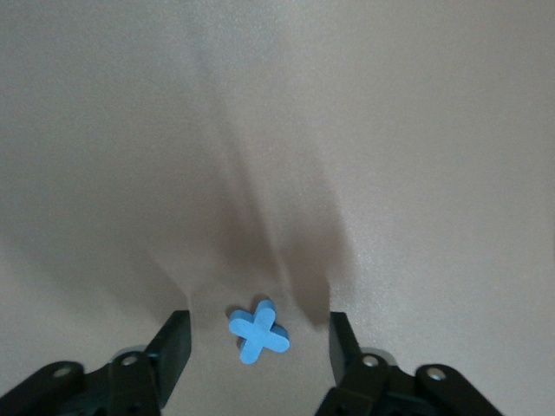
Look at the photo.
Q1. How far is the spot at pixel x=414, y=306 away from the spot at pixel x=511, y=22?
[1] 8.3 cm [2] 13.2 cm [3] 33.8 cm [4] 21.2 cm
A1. 2

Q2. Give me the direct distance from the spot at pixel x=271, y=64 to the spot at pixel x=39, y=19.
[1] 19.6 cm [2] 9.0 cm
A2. 2

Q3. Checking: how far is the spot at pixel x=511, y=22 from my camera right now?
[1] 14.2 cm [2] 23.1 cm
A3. 1

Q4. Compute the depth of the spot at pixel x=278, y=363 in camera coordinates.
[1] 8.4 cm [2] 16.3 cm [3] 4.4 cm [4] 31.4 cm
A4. 2

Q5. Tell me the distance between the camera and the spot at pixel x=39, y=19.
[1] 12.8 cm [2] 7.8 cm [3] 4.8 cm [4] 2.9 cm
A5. 1

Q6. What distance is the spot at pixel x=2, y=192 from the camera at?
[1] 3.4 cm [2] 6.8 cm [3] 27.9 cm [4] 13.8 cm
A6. 4

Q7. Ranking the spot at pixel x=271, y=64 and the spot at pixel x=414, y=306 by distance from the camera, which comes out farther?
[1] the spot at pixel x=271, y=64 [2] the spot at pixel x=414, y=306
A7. 2

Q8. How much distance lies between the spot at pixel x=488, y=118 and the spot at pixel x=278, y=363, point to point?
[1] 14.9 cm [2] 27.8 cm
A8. 1

